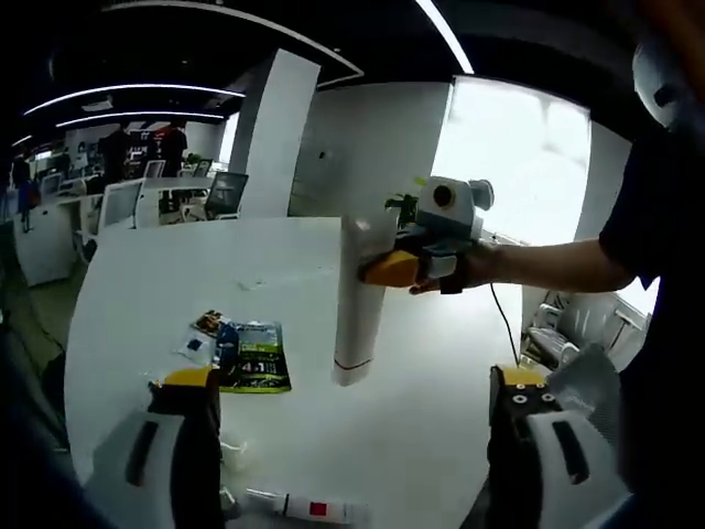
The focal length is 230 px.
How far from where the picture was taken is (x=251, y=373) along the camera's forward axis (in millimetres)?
286

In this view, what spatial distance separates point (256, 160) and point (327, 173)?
1160 mm

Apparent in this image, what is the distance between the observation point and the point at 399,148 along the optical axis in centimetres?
258.1

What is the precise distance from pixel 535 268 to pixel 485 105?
106.91 inches

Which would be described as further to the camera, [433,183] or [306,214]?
[306,214]

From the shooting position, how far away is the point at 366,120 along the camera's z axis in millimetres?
2767

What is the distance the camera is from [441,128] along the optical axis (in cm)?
224.0

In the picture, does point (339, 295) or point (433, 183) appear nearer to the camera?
point (339, 295)

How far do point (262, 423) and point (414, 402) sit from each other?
0.724ft

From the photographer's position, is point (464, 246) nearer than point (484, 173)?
Yes

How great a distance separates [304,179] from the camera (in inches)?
139.27

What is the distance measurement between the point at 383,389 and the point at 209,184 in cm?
261.6

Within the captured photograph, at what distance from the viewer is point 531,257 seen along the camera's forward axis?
25.5 centimetres

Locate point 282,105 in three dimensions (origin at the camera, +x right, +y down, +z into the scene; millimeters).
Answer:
(-920, -1963, 2271)

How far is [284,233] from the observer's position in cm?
92.6

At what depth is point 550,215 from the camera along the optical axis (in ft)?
5.63

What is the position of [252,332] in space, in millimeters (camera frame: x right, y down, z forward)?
(-182, 118, 364)

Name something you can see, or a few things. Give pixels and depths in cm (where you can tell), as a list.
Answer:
- small red-labelled tube (308, 508)
- white table (143, 287)
- raised white tube (359, 298): 18.9 cm
- white worktop (165, 287): 39.3 cm
